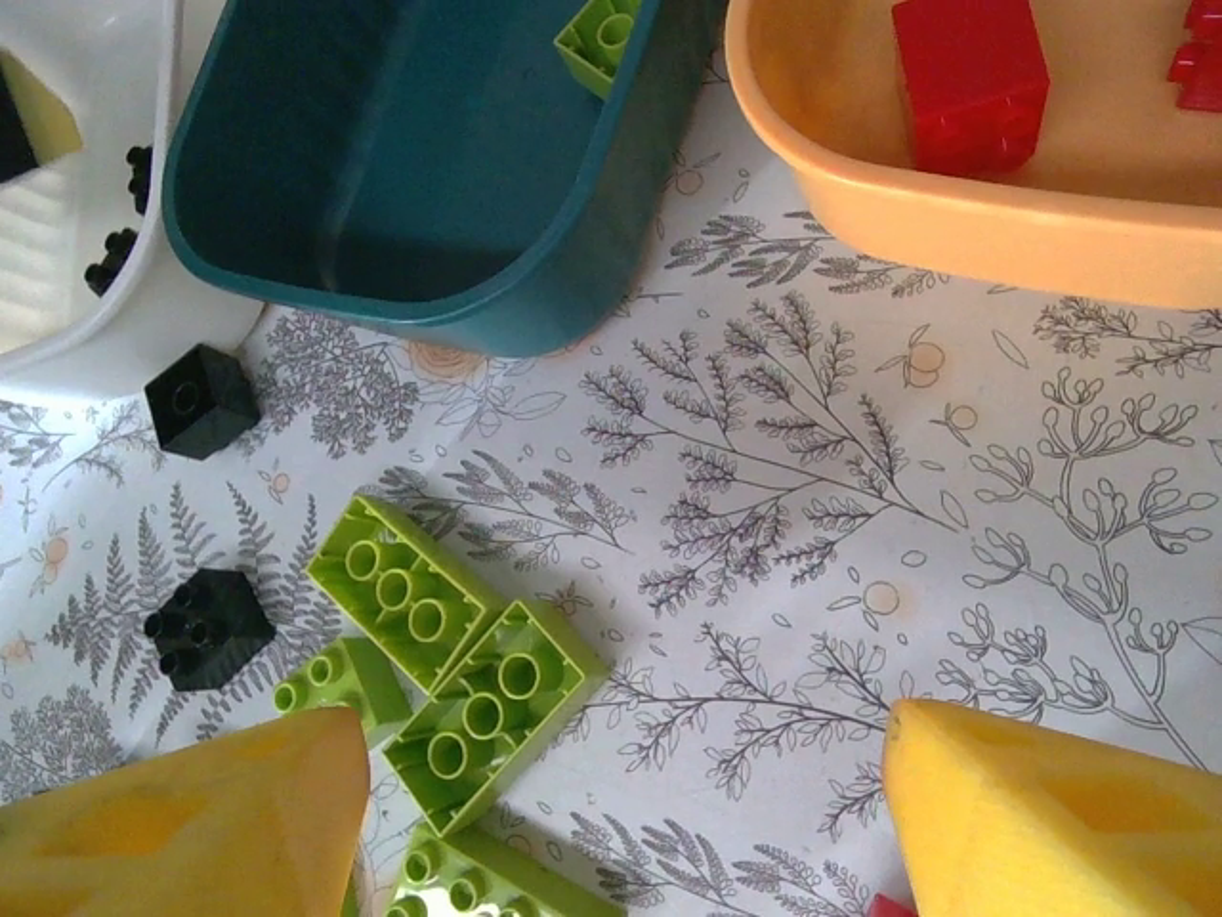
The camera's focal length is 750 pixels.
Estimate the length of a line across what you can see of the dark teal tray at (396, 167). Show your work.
Physical size ≈ 16.6 cm
Edges: (167, 177), (665, 177)
Size in the image = 665 - 167 = 498 px
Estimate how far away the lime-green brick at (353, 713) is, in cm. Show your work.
Physical size ≈ 3.4 cm
Edges: (313, 659), (377, 744)
Size in the image = √((377 - 313)² + (744 - 659)²) = 106 px
Depth = focal length · physical size / size in the image = 750 · 3.4 / 106 = 24.1 cm
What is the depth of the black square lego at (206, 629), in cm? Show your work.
Physical size ≈ 3.4 cm
Edges: (174, 596), (242, 666)
Size in the image = √((242 - 174)² + (666 - 596)²) = 98 px
Depth = focal length · physical size / size in the image = 750 · 3.4 / 98 = 26.0 cm
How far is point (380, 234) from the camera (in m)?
0.291
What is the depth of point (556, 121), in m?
0.274
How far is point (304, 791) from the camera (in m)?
0.077
